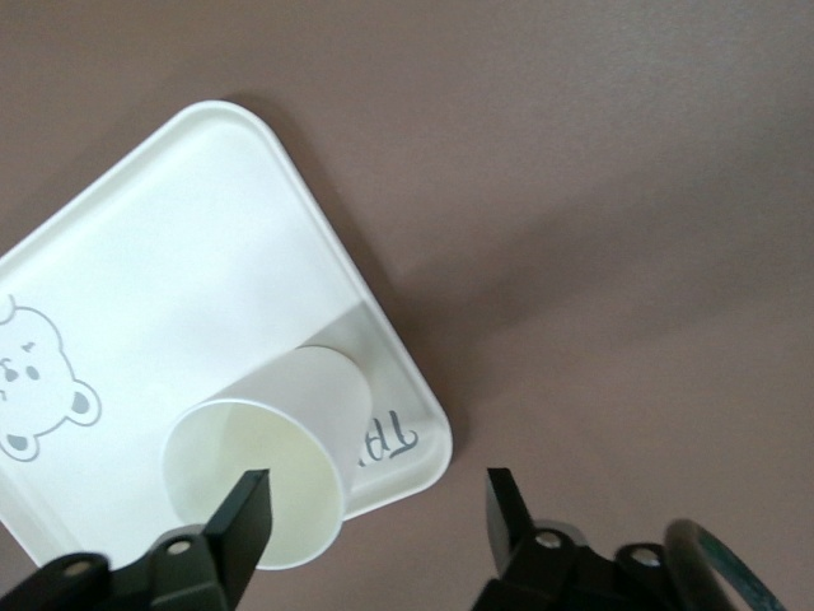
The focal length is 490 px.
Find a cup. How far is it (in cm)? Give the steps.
Pixel: (293, 419)
Endpoints: (173, 426), (352, 473)
Apparent size = sqrt((352 - 173)**2 + (473 - 426)**2) = 185 px
True size ~ 7.0 cm
Depth = focal length * true size / apparent size = 490 * 7.0 / 185 = 18.5 cm
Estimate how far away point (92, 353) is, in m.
0.278
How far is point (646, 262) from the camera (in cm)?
21.9
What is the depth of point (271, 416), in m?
0.232
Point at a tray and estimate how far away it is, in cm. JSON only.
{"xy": [196, 264], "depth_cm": 25.1}
